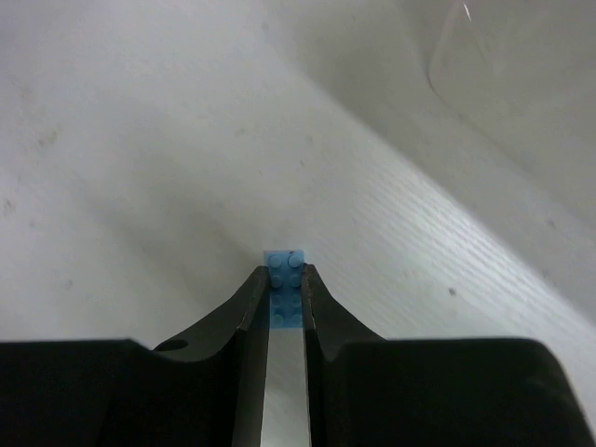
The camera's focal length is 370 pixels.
Query: Range to the small light blue lego plate at (285, 265), in millimeters? Use a full sentence.
Result: Looking through the camera, the small light blue lego plate at (285, 265) is about 147 mm away.
Query: Any idea how far the spot at (30, 41) is from the small light blue lego plate at (285, 265), in millimeters? Use a full sentence.
Result: The spot at (30, 41) and the small light blue lego plate at (285, 265) are 147 mm apart.
Query: What's the range from the camera to the spot at (175, 264), in millimeters? Use a full sentence.
Result: Measured from the camera, the spot at (175, 264) is 155 mm away.
Query: What's the depth of the spot at (111, 303) in this frame, in millimeters? Use a full sentence.
Result: Looking through the camera, the spot at (111, 303) is about 156 mm away.
Query: depth from camera for the spot at (88, 33)
Measure in millimeters. Use a full sentence.
Result: The spot at (88, 33) appears at a camera distance of 156 mm.
